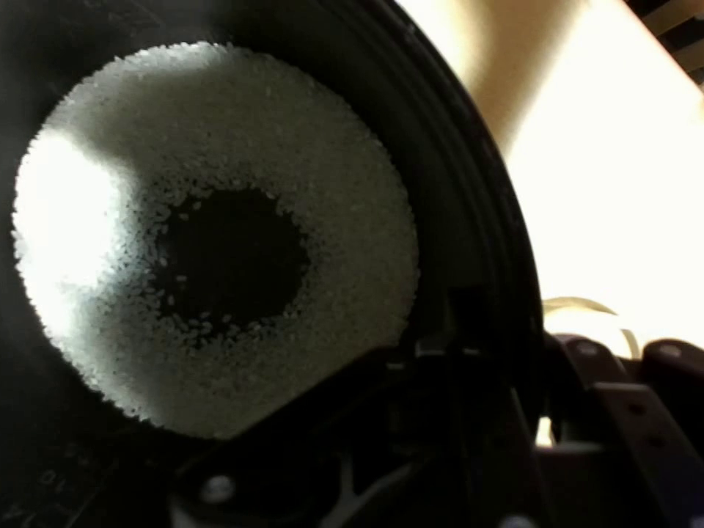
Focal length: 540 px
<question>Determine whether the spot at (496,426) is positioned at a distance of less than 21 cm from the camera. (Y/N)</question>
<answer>Y.</answer>
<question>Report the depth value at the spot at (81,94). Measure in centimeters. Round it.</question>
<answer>Somewhere near 20 cm.</answer>
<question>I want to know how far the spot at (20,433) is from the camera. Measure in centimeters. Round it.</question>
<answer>Looks like 20 cm.</answer>
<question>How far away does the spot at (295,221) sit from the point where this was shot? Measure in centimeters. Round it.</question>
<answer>That's 21 cm.</answer>
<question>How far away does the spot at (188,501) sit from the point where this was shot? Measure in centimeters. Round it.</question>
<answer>I'd estimate 8 cm.</answer>
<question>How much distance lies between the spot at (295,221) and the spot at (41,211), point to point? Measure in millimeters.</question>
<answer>That's roughly 96 mm.</answer>
